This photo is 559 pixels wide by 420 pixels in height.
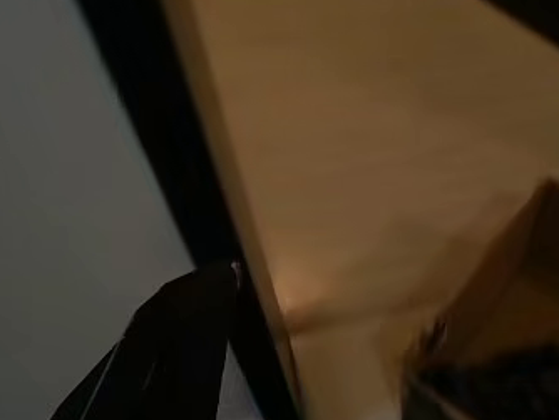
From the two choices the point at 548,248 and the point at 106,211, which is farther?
the point at 548,248

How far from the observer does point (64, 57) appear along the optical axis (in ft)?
1.05

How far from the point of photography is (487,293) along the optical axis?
2.412 ft

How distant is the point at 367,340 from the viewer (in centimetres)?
80.1

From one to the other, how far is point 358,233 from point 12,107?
1.942 ft

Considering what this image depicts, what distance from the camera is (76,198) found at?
1.295 feet

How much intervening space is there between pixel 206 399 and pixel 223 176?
299 millimetres

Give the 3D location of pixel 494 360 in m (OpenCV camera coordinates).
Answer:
(0.235, 0.165, 0.737)

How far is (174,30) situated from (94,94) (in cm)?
5.4

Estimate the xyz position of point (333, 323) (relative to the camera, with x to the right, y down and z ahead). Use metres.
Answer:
(0.066, 0.134, 0.821)

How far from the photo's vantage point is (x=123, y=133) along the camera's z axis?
363 mm

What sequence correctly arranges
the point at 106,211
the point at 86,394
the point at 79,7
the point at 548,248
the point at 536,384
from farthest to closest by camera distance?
the point at 548,248 → the point at 536,384 → the point at 106,211 → the point at 79,7 → the point at 86,394

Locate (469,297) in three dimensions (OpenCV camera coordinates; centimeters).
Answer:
(19.2, 8.8, 68.0)

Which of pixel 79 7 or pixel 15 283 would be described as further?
pixel 15 283

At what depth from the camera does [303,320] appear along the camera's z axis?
0.83m

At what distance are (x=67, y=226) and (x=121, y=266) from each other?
0.05 m

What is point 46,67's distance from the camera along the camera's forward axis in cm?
32.4

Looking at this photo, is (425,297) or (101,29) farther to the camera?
(425,297)

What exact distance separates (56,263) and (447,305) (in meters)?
0.36

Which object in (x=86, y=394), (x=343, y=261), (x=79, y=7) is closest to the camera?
(x=86, y=394)

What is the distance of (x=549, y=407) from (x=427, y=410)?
0.437 feet

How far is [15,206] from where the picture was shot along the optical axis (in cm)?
39.2

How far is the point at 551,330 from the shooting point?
2.486 feet
